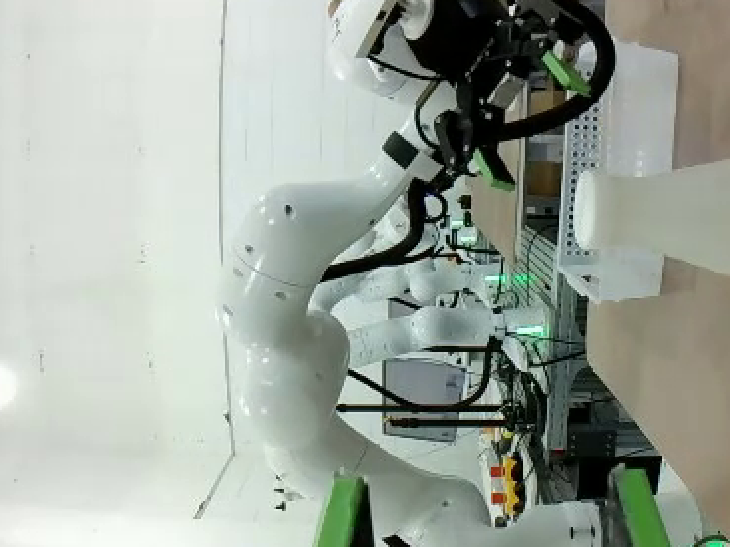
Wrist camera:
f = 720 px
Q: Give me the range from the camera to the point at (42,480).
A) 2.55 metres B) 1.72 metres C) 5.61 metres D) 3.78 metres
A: D) 3.78 metres
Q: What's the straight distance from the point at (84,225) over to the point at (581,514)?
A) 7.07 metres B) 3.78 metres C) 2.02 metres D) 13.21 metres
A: B) 3.78 metres
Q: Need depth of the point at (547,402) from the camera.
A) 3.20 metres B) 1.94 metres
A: B) 1.94 metres
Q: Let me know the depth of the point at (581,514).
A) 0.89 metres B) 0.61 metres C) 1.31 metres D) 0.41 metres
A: A) 0.89 metres
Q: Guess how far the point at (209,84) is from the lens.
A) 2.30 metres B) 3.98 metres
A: B) 3.98 metres
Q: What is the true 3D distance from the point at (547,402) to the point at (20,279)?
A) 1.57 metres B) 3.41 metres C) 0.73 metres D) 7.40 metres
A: B) 3.41 metres
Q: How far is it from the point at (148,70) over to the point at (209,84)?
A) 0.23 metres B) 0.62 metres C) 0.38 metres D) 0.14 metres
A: C) 0.38 metres
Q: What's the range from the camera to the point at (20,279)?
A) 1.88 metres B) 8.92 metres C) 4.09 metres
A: C) 4.09 metres
